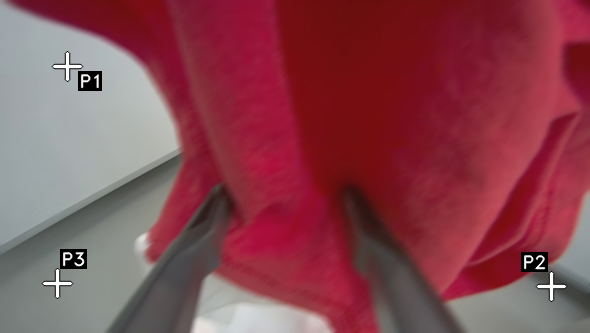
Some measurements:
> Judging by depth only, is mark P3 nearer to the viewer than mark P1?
Nope.
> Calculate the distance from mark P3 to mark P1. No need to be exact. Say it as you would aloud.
Thirty-nine centimetres.
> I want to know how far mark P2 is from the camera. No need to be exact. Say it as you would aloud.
Fifty-nine centimetres.
